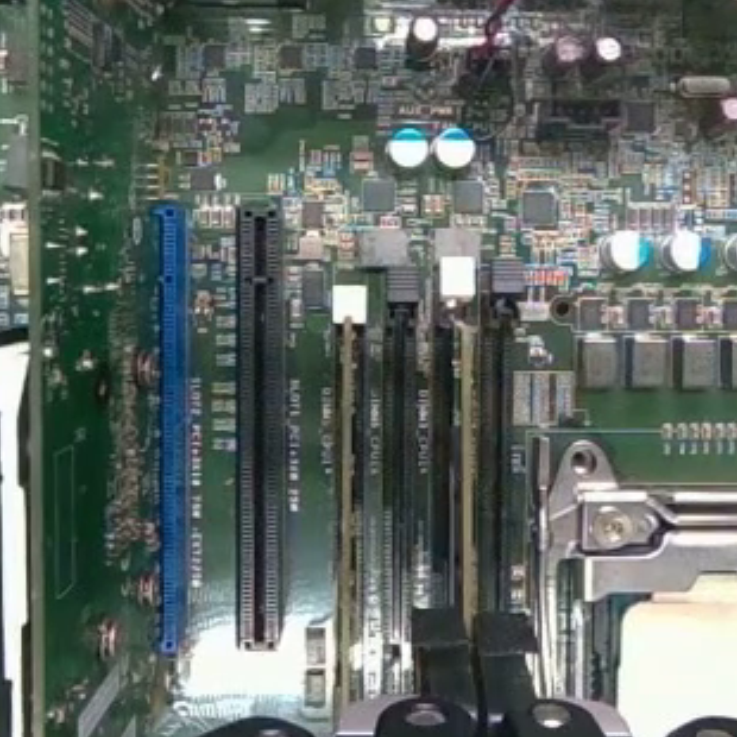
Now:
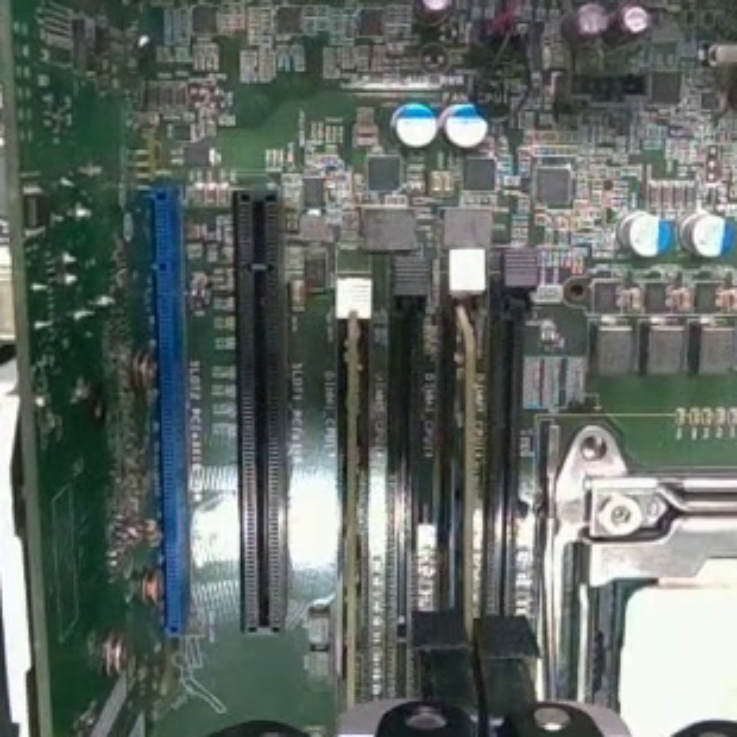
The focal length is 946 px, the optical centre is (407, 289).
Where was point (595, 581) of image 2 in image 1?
[590, 596]
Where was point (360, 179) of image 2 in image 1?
[356, 202]
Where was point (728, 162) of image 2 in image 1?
[702, 186]
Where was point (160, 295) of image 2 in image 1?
[165, 307]
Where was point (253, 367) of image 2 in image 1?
[252, 378]
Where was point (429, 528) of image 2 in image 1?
[423, 546]
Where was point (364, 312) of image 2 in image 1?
[360, 318]
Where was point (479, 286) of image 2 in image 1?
[469, 293]
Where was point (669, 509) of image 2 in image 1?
[660, 523]
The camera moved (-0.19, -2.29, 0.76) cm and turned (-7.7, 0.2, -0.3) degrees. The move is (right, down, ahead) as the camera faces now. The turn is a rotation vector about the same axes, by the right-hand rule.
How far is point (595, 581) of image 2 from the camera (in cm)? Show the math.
Match in image 1: (590, 596)
Lens distortion: small
Without the rotation = (590, 596) rotated by (7.7, -0.2, 0.3) degrees = (579, 461)
Disparity in y = 461 - 581 = -120 px
Pixels from centre = 461 - 289 = 172 px
Depth = (focal length × move down - pixels from centre × move ahead) / disparity = (946 × (-2.29) - 172 × 0.76) / (-120) = (-2166.34 - 130.72) / (-120) = -2297.06 / (-120) = 19.1 cm
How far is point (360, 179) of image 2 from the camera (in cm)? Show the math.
Match in image 1: (356, 202)
Lens distortion: small
Without the rotation = (356, 202) rotated by (7.7, -0.2, 0.3) degrees = (352, 71)
Disparity in y = 71 - 179 = -108 px
Pixels from centre = 71 - 289 = -218 px
Depth = (focal length × move down - pixels from centre × move ahead) / disparity = (946 × (-2.29) - (-218) × 0.76) / (-108) = (-2166.34 - (-165.68)) / (-108) = -2000.66 / (-108) = 18.5 cm
